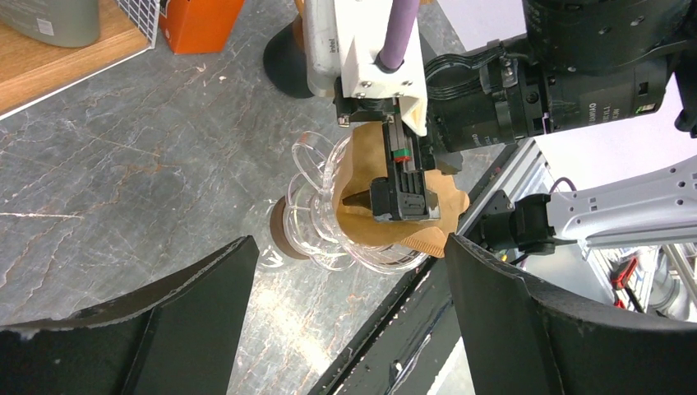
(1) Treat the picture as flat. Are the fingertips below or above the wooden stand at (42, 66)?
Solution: The fingertips appear below the wooden stand at (42, 66) in the picture.
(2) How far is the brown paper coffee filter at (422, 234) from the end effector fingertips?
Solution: Something like 3.7 in.
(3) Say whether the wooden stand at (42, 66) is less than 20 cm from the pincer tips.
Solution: No.
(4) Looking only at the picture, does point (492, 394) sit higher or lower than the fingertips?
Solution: In the picture, point (492, 394) appears lower than the fingertips.
